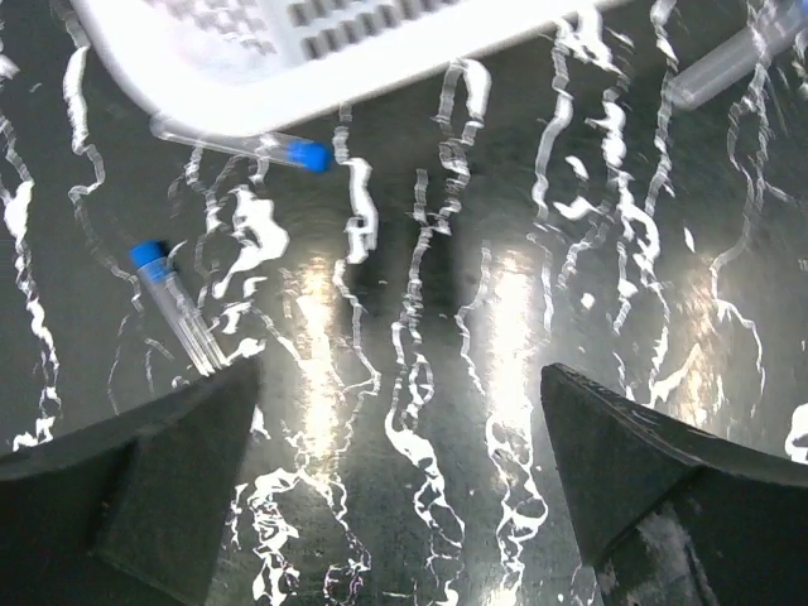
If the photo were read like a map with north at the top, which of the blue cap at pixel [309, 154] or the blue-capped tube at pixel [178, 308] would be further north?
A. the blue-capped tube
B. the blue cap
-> B. the blue cap
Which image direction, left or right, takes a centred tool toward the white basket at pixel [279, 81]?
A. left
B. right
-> A. left
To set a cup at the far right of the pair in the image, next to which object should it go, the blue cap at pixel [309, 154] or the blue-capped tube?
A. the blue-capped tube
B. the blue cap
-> B. the blue cap
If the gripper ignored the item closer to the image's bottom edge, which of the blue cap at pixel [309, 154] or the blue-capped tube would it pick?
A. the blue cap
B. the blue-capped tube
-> A. the blue cap
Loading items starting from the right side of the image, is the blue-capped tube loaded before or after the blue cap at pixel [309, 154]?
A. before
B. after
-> B. after
